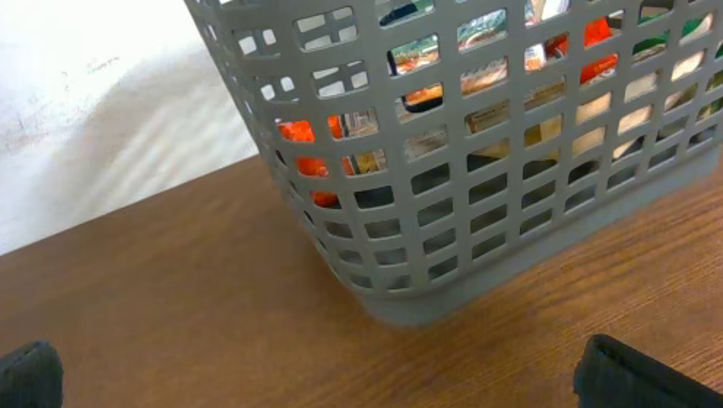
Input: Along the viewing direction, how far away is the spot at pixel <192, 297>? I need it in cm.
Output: Around 40.9 centimetres.
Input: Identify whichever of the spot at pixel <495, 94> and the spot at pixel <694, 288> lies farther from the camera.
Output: The spot at pixel <694, 288>, by depth.
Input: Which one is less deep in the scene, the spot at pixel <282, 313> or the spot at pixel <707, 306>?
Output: Looks like the spot at pixel <707, 306>.
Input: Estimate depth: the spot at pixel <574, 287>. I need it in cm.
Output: Somewhere near 32.8 centimetres.
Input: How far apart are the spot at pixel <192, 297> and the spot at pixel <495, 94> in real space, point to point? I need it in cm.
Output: approx 30.6 centimetres
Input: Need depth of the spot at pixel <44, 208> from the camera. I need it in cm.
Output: It's about 55.9 centimetres away.
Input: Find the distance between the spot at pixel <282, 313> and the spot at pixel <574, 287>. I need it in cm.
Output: roughly 21.2 centimetres
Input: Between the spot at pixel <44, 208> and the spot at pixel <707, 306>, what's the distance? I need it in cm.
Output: They're about 65.5 centimetres apart.
